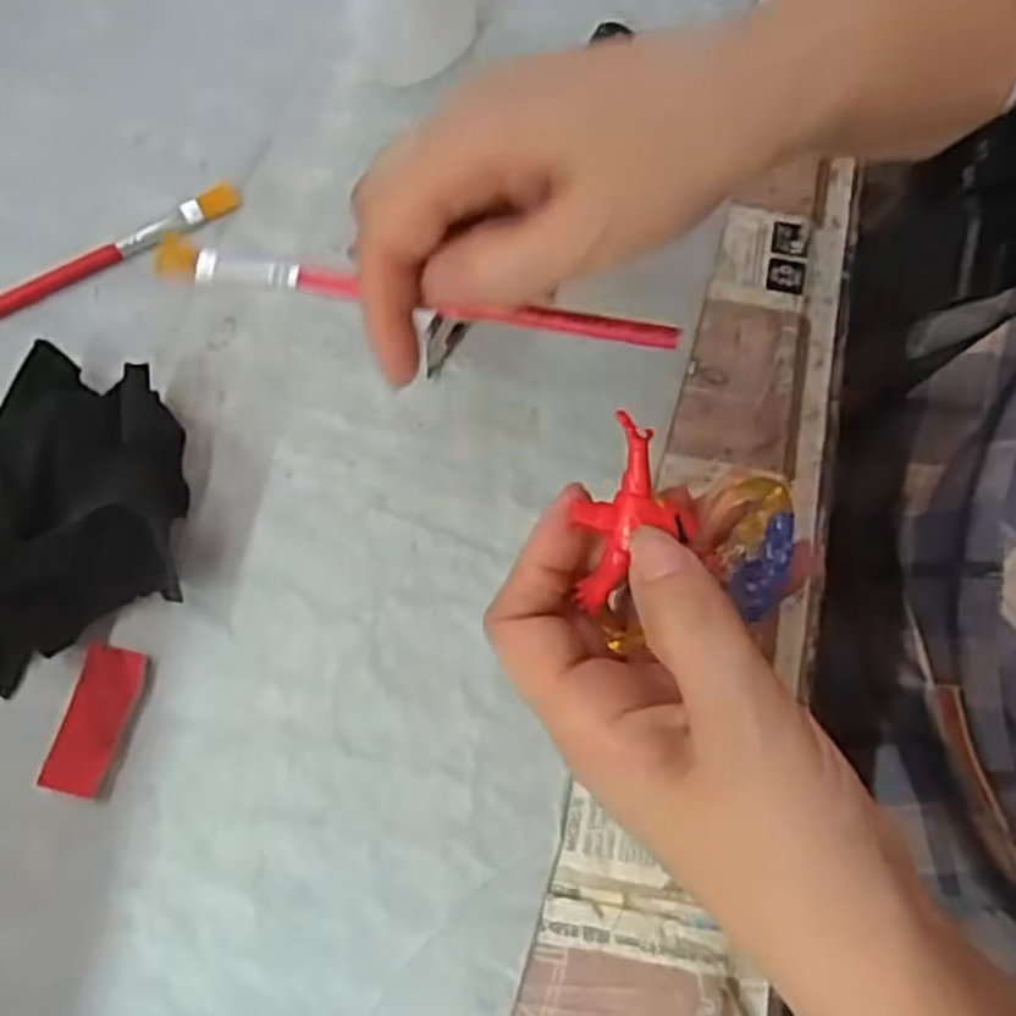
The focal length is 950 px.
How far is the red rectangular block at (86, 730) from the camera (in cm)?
28.2
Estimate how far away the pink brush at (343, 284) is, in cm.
26.6
